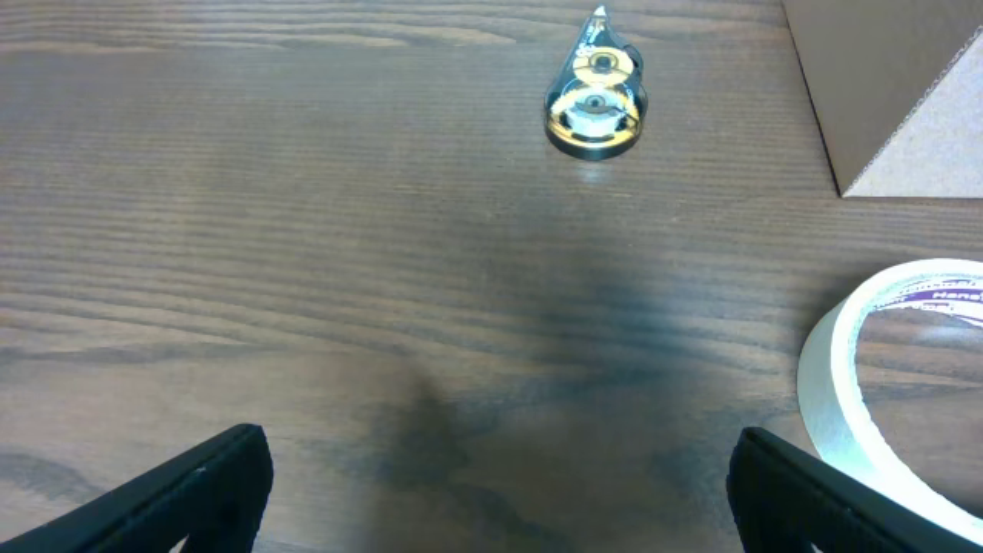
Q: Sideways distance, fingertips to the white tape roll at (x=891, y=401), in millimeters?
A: From here, 134 mm right.
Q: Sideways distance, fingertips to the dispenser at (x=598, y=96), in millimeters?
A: From here, 47 mm right.
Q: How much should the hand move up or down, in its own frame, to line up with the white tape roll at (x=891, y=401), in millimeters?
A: It's 39 mm down in the gripper's frame.
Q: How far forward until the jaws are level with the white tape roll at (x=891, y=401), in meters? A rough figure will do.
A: That'd be 0.06 m.
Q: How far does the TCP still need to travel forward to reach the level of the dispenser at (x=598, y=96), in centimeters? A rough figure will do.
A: 17 cm forward.
